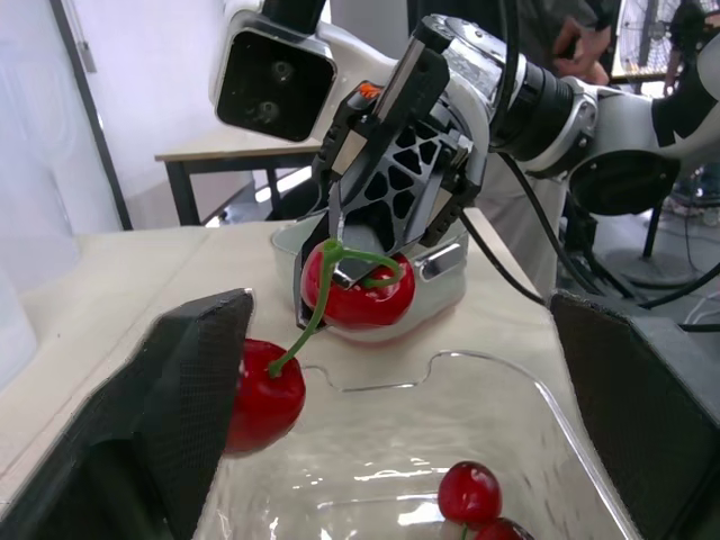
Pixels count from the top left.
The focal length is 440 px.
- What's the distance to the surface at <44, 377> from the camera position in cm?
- approximately 36.5 centimeters
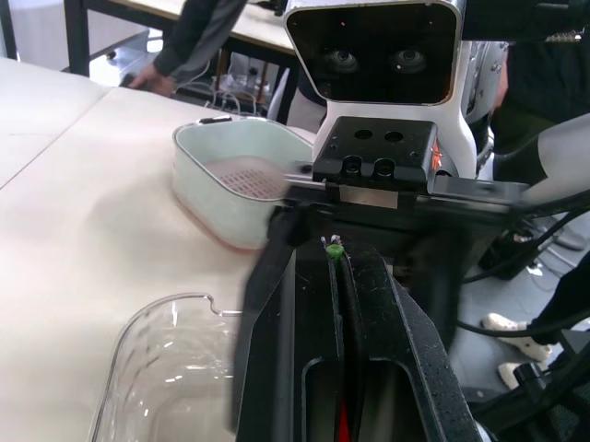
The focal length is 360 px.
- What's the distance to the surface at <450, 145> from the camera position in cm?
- approximately 13.1 centimeters
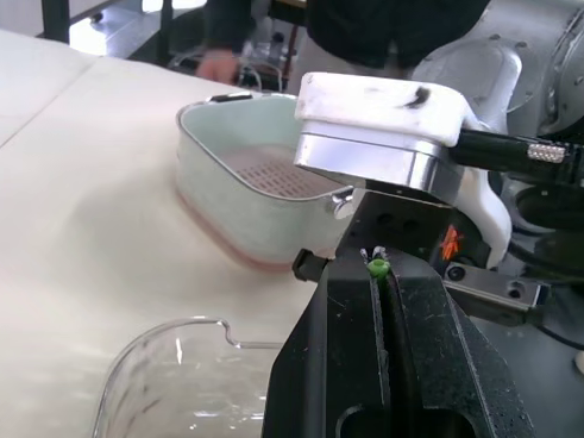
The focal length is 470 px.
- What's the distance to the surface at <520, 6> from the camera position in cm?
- approximately 20.5 centimeters
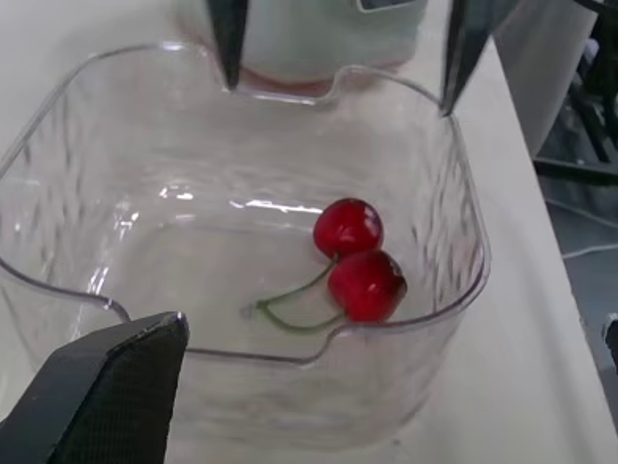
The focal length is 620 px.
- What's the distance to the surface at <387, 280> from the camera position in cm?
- approximately 24.6 centimeters
